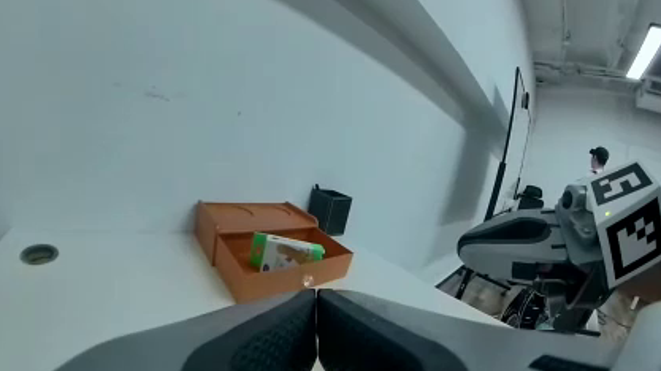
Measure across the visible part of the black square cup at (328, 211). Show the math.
True size ≈ 15.7 cm
Endpoints: (308, 205), (347, 217)
Apparent size = √((347 − 308)² + (217 − 205)²) = 41 px
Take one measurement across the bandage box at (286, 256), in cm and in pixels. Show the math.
True size ≈ 14.3 cm
Endpoints: (251, 250), (309, 261)
Apparent size = √((309 − 251)² + (261 − 250)²) = 59 px
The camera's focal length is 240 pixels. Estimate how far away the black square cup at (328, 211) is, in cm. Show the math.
Distance = focal length × true size ÷ apparent size = 240 × 15.7 ÷ 41 = 91.9 cm
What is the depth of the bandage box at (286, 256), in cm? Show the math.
Distance = focal length × true size ÷ apparent size = 240 × 14.3 ÷ 59 = 58.2 cm
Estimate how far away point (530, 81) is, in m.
3.35
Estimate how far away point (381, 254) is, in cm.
138.5
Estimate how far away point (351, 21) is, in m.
0.85
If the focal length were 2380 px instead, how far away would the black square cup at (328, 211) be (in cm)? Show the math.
Distance = focal length × true size ÷ apparent size = 2380 × 15.7 ÷ 41 = 911.4 cm
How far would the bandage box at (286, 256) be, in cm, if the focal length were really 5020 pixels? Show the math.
Distance = focal length × true size ÷ apparent size = 5020 × 14.3 ÷ 59 = 1216.7 cm
